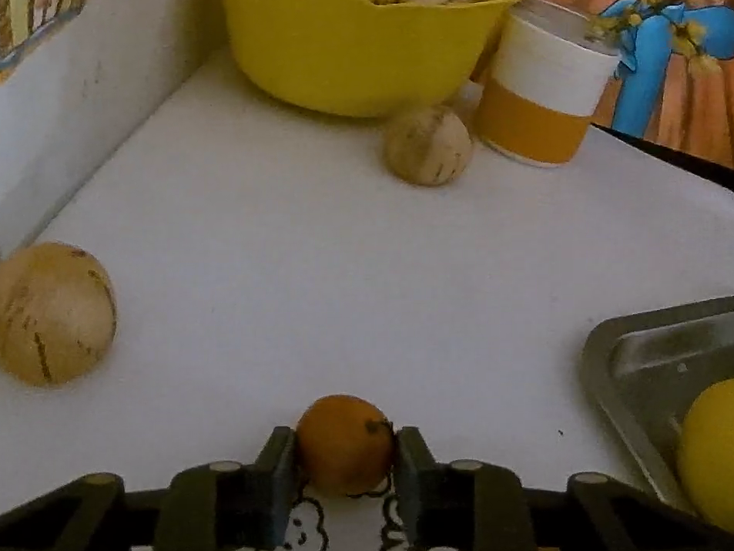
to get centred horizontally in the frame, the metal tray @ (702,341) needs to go left.
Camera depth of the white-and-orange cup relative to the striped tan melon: farther.
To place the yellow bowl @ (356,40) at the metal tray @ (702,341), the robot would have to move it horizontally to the right in the image.
